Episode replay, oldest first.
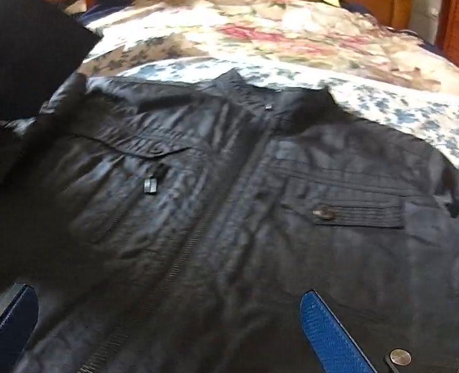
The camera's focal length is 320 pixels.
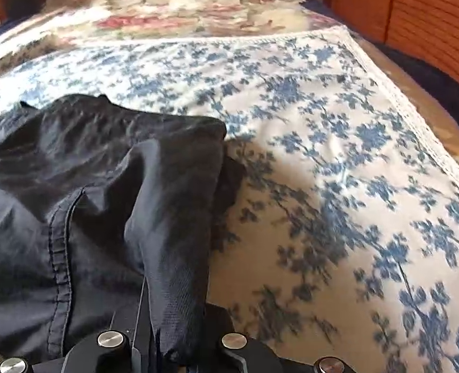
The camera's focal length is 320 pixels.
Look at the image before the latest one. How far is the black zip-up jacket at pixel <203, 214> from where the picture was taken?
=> Maybe 25.2 cm.
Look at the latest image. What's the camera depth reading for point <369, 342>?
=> I'd say 16.8 cm.
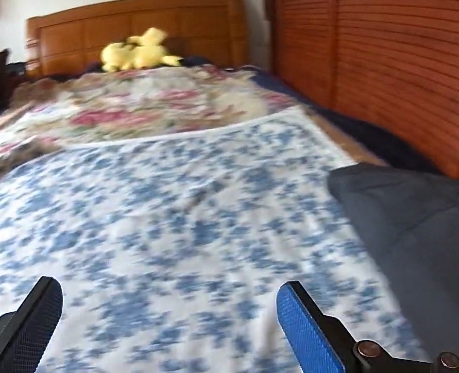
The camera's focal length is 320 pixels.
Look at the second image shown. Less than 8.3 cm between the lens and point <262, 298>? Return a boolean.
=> false
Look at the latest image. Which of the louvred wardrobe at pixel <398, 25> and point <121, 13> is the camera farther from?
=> My answer is point <121, 13>.
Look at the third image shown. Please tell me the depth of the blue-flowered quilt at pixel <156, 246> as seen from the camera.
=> Depth: 46.1 cm.
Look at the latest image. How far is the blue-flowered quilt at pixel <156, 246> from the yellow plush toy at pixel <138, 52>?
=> The distance is about 156.5 cm.
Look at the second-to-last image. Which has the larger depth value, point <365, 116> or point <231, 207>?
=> Point <365, 116> is further.
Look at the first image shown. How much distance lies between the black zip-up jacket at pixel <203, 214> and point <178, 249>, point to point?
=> About 4.2 cm apart.
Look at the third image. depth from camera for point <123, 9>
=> 173.0 cm or so.
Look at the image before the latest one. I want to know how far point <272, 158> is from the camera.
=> It's roughly 35.5 cm from the lens.
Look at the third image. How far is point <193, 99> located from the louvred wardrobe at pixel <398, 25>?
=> 85.3 cm or so.
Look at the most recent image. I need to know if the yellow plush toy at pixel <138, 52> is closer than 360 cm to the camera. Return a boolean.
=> true
